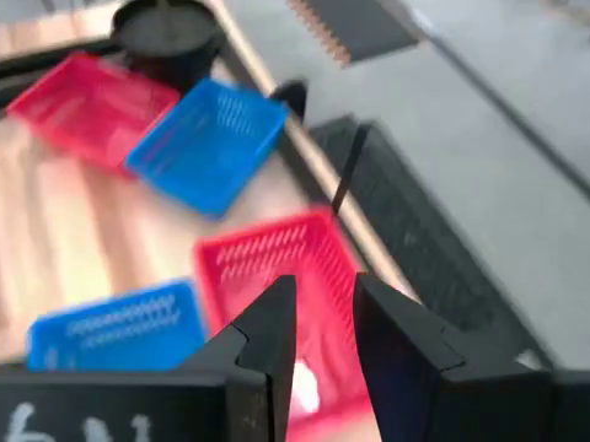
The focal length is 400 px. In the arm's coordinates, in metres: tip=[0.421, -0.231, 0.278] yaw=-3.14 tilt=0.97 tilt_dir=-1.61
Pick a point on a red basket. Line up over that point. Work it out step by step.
Red basket: at (320, 285)
Spot straight below the gripper: (279, 429)
Error right in the picture ≈ 0.031 m
Error up in the picture ≈ 0.107 m
Picture right, in the arm's axes = (cos(yaw), sin(yaw)) = (cos(-3.14), sin(-3.14)) = (-1.000, -0.002)
Picture up, in the arm's axes = (-sin(yaw), cos(yaw)) = (0.002, -1.000)
Move = error right * picture right + error up * picture up = 0.031 * (-1.000, -0.002) + 0.107 * (0.002, -1.000) = (-0.031, -0.107) m
Target = tip + move = (0.421, -0.231) + (-0.031, -0.107) = (0.390, -0.338) m
Distance to move = sqrt((-0.031)^2 + (-0.107)^2) = 0.111 m
Lined up before moving (within 0.02 m)? 0.111 >= 0.02, so no
